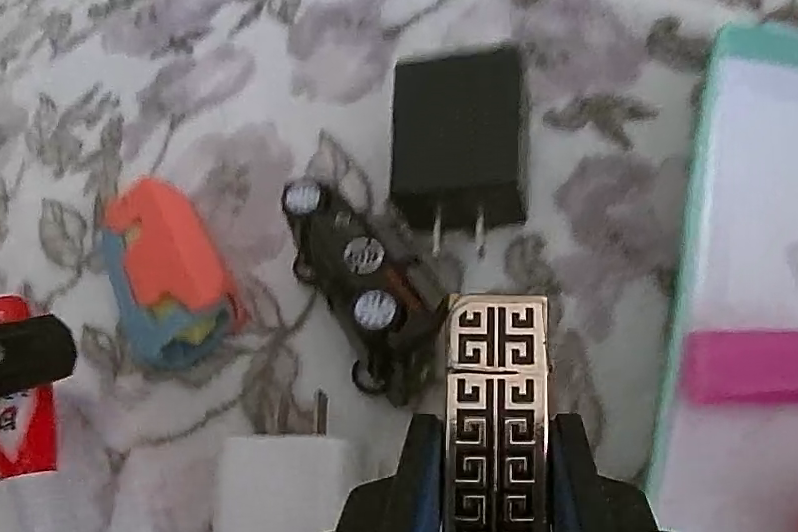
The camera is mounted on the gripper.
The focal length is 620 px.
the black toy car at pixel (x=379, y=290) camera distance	15.5 cm
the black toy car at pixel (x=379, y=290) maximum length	6.7 cm
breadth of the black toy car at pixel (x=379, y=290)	2.8 cm
